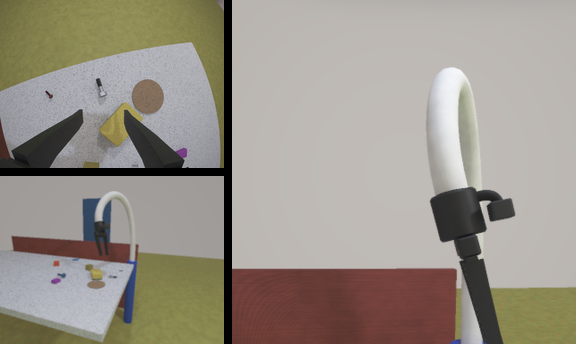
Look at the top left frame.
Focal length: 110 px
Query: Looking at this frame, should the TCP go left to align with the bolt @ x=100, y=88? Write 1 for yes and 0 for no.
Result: 1
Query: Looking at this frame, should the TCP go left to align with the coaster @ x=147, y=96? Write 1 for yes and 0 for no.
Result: 0
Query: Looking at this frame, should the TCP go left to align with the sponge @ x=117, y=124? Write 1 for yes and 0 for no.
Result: 0
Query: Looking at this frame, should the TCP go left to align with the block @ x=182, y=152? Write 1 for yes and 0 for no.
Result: 0
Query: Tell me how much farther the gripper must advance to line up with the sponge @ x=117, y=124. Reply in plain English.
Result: Along the gripper's pointing direction, the sponge @ x=117, y=124 lies ahead of the fingertips by 3.4 inches.
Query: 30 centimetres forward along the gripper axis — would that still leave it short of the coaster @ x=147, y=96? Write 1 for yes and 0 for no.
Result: 0
